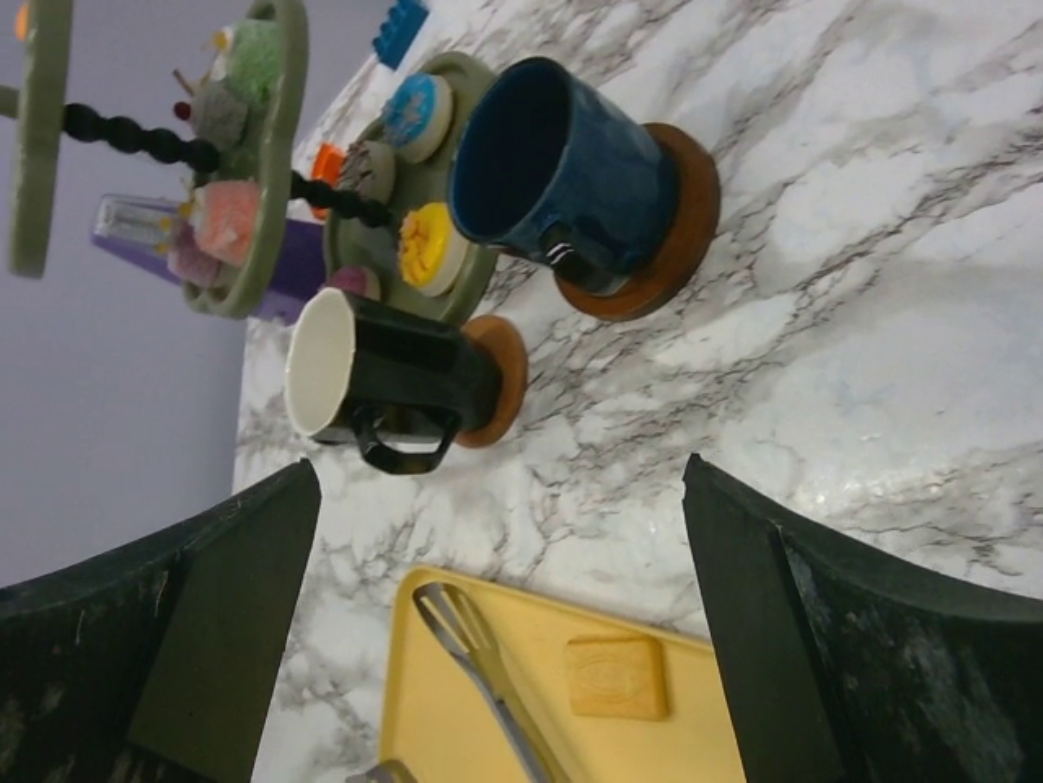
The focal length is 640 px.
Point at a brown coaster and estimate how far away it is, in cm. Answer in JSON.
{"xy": [660, 278], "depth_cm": 32.5}
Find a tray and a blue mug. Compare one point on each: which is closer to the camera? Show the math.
Tray: pixel (440, 726), depth: about 40.8 cm
Blue mug: pixel (563, 183), depth: about 27.1 cm
Comparison: 27.1 < 40.8
Answer: blue mug
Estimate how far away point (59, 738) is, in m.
0.067
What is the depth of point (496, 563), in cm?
39.8
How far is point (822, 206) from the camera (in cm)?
27.9
